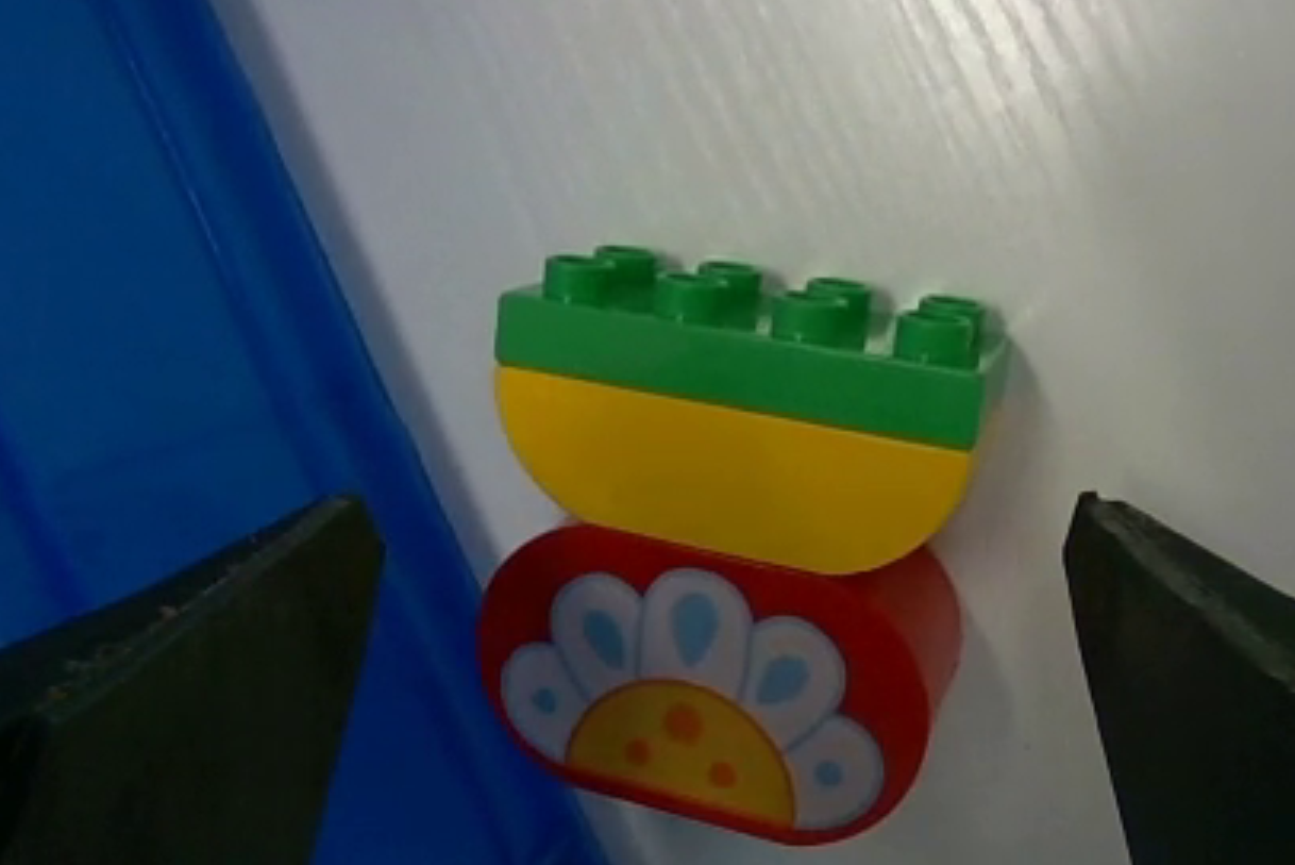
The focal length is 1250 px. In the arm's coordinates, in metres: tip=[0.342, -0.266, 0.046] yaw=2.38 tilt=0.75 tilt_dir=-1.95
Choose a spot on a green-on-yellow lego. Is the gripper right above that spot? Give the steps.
Green-on-yellow lego: at (741, 410)
Spot straight below the gripper: (746, 514)
Offset right in the image: about 0.000 m
Offset up in the image: about 0.013 m
Image right, in the arm's axes = (cos(yaw), sin(yaw)) = (cos(2.38), sin(2.38)) = (-0.724, 0.690)
Image up, in the arm's axes = (-sin(yaw), cos(yaw)) = (-0.690, -0.724)
Move = offset right * image right + offset up * image up = 0.000 * (-0.724, 0.690) + 0.013 * (-0.690, -0.724) = (-0.009, -0.009) m
New position = tip + move = (0.342, -0.266) + (-0.009, -0.009) = (0.333, -0.275) m
Length of the move = sqrt((-0.009)^2 + (-0.009)^2) = 0.013 m
Lined up (within 0.02 m)? 0.013 < 0.02, so yes
